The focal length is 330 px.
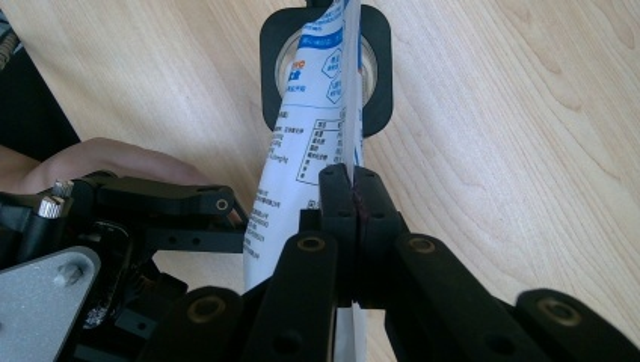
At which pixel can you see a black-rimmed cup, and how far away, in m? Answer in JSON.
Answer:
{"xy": [378, 70], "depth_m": 0.180}

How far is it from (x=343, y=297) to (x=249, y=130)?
20.7 centimetres

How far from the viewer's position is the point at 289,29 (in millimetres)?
181

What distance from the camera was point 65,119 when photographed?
0.945 feet

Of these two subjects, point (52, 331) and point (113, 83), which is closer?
point (52, 331)

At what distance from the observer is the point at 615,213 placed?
26.1 cm

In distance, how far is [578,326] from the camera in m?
0.05

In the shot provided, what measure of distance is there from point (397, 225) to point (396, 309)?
0.02 m

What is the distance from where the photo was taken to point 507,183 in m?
0.26

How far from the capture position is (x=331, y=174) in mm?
108

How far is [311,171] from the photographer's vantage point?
0.13 metres

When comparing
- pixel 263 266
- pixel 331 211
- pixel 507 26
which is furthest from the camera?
pixel 507 26

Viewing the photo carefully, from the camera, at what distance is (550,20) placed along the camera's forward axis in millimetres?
254

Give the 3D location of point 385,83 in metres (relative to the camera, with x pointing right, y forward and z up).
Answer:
(0.037, 0.181, 0.054)

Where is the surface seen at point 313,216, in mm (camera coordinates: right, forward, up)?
(-2, 93, -10)

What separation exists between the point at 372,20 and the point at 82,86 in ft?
0.80

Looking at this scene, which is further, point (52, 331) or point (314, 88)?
point (314, 88)

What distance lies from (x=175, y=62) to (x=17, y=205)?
19.9 centimetres
